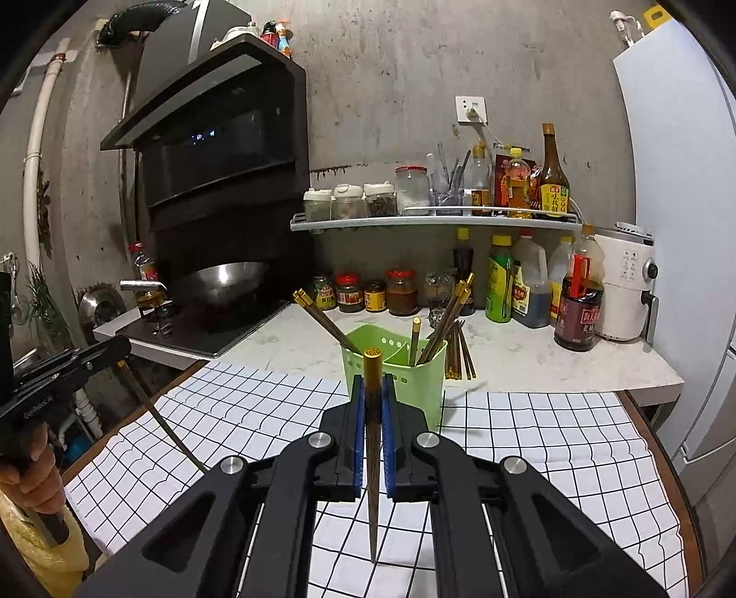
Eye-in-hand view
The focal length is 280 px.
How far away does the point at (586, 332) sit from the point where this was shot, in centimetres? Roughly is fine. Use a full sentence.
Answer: From the viewpoint of this photo, the point at (586, 332) is 52cm away.
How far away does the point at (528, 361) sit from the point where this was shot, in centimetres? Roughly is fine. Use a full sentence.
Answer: From the viewpoint of this photo, the point at (528, 361) is 54cm away.
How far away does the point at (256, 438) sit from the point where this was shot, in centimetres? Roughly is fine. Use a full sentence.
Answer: From the viewpoint of this photo, the point at (256, 438) is 39cm away.
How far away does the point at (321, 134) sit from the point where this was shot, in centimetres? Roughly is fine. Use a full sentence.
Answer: From the viewpoint of this photo, the point at (321, 134) is 76cm away.
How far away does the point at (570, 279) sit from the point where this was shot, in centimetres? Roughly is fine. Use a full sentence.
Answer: From the viewpoint of this photo, the point at (570, 279) is 54cm away.
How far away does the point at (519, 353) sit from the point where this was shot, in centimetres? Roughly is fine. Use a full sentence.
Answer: From the viewpoint of this photo, the point at (519, 353) is 58cm away.
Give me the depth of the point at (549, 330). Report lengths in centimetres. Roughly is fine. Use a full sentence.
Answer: The distance between the lens and the point at (549, 330) is 67cm.
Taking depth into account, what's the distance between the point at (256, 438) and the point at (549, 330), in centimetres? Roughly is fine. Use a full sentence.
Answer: Going straight from the point at (256, 438) to the point at (549, 330) covers 74cm.
